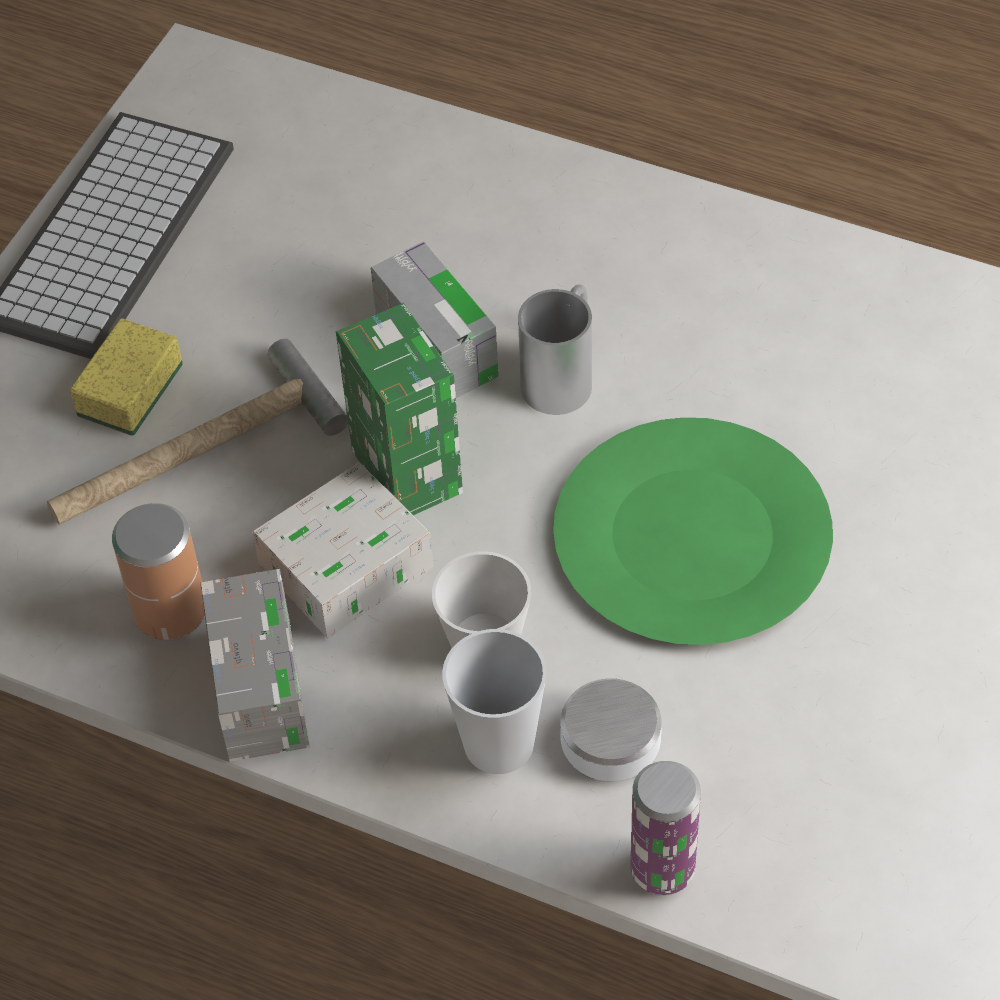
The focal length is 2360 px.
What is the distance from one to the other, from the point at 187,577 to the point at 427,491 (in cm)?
24.2

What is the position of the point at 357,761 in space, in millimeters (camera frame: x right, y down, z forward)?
(-121, 222, 2007)

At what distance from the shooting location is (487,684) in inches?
78.45

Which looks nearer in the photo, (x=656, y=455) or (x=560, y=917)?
(x=656, y=455)

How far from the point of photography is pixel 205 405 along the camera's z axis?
224.0 centimetres

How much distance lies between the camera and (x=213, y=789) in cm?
295.9

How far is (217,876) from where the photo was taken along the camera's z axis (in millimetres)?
2887

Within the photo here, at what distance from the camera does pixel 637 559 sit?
211.5 cm

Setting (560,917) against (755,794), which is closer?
(755,794)

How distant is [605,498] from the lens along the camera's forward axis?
215.0cm

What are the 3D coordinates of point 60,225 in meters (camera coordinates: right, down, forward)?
(-0.439, -0.274, 2.360)

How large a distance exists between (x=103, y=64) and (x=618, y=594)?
196.2 centimetres

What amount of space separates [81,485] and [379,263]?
35.0cm

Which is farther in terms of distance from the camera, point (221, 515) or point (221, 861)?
point (221, 861)

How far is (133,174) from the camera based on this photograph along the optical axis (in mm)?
2398

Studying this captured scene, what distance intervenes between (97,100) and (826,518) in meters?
1.925

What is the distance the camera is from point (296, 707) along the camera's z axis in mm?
1961
